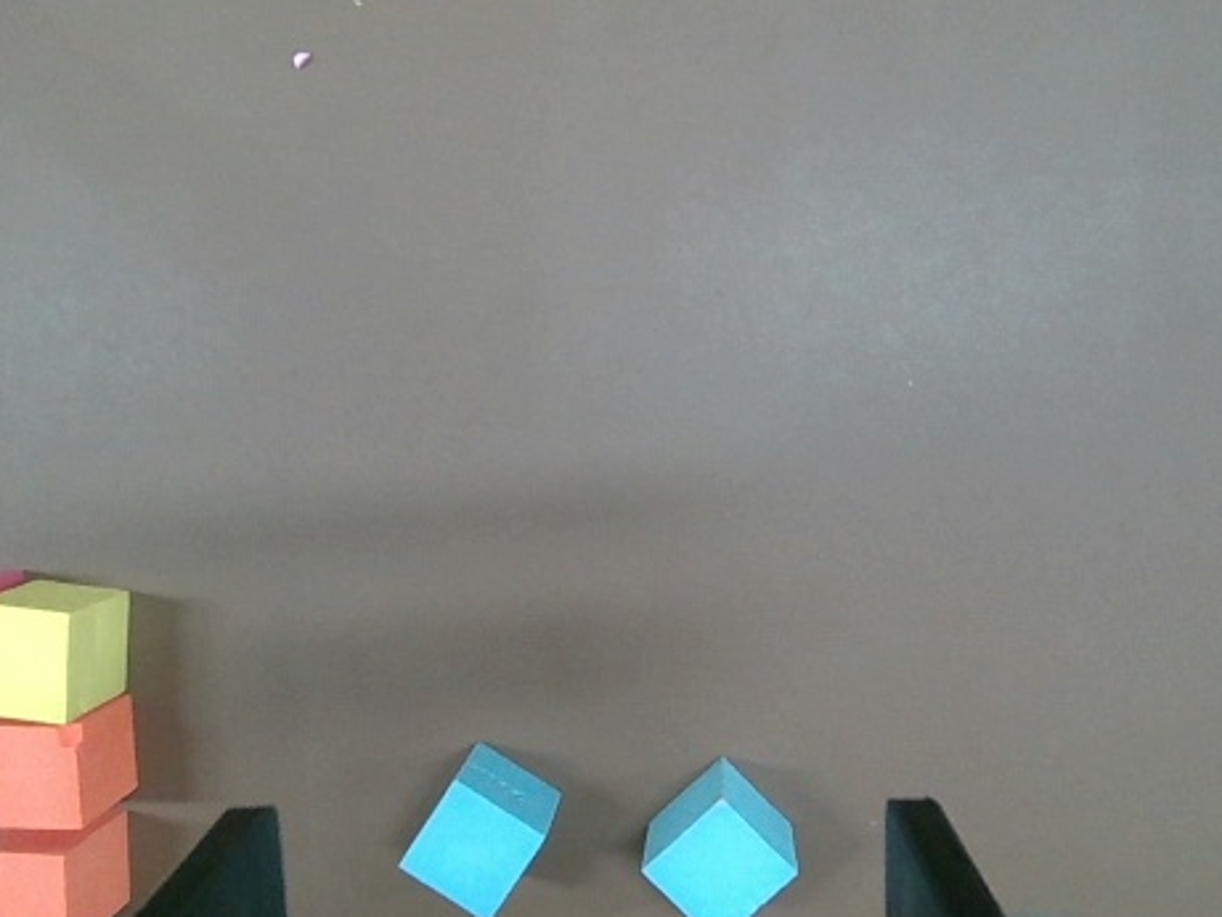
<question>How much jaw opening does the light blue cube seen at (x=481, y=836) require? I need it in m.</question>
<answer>about 0.059m</answer>
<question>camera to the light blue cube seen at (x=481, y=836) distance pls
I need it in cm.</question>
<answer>about 55.4cm</answer>
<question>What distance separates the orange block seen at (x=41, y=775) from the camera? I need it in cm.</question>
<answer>about 56.3cm</answer>
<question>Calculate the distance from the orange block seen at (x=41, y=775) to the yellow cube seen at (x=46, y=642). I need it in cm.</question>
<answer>about 7.5cm</answer>
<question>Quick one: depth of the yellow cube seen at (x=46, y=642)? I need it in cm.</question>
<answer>about 55.6cm</answer>
